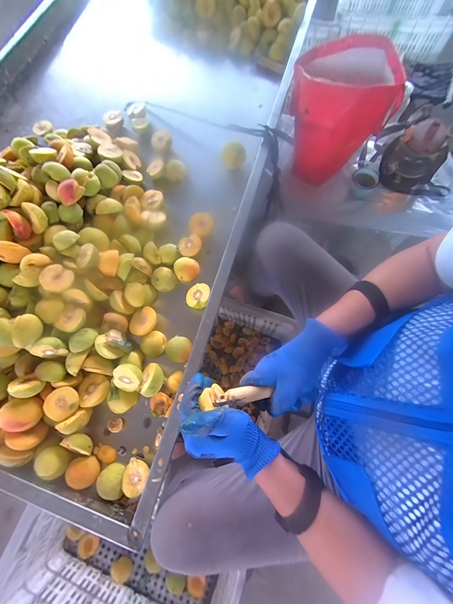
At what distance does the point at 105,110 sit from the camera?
782 millimetres

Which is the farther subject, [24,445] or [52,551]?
[52,551]

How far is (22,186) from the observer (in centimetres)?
52.4

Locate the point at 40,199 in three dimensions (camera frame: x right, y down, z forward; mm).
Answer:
(-433, -239, 559)

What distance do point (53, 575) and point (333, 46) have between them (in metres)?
1.599

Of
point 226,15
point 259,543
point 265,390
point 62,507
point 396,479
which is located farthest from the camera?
point 226,15

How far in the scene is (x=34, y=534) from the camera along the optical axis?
0.615m

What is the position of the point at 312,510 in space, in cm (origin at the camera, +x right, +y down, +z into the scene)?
(10.4, 25.0, 28.8)

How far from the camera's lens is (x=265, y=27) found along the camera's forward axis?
0.805m

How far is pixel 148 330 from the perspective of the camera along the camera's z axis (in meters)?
0.536

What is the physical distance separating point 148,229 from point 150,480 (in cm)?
55.2

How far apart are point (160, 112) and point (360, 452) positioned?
40.23 inches

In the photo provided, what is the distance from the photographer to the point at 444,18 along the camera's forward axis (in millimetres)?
1003

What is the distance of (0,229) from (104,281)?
0.234m

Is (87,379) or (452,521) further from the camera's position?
(87,379)

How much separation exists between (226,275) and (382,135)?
0.684 meters

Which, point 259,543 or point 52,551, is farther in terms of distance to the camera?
point 52,551

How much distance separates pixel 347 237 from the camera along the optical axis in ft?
2.572

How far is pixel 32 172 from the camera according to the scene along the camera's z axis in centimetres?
57.8

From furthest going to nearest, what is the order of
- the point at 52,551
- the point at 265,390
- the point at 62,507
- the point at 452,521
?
the point at 52,551
the point at 62,507
the point at 265,390
the point at 452,521

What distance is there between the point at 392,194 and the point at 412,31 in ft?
3.207

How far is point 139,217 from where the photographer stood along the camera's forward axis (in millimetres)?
612

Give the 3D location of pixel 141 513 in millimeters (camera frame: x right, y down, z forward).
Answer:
(-145, 360, 410)
